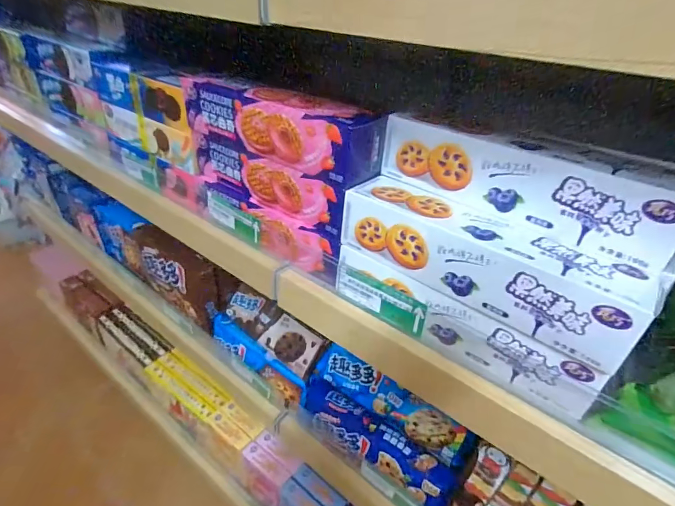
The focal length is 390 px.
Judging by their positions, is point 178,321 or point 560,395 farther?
point 178,321

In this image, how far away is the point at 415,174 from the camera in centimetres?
35.0

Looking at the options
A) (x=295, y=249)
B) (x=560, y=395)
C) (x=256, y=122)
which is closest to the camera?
(x=560, y=395)

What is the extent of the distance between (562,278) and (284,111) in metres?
0.257

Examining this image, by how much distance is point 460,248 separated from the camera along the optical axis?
290mm

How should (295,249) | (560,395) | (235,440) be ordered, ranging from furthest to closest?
(235,440), (295,249), (560,395)

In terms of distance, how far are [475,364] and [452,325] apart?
0.038 metres

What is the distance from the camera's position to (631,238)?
26.0 cm

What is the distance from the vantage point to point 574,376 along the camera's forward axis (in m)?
0.278

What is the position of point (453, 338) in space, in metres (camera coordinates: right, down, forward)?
(0.099, 0.073, 0.329)

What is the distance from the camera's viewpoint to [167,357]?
84.6 cm

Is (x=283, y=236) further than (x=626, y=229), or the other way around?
(x=283, y=236)

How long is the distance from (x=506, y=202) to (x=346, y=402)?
1.137 feet

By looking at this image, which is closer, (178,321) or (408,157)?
(408,157)

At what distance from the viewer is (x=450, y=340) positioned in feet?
1.086

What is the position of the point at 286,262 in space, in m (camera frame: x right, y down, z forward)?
(-0.057, 0.010, 0.430)

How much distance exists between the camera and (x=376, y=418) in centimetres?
50.2

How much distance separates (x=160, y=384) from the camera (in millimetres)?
802

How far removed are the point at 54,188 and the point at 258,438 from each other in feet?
2.321

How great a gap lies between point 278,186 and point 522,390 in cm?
28.9

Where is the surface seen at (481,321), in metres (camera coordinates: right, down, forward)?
(0.114, 0.055, 0.306)

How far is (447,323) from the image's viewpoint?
1.076 feet

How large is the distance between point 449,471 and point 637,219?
344 mm
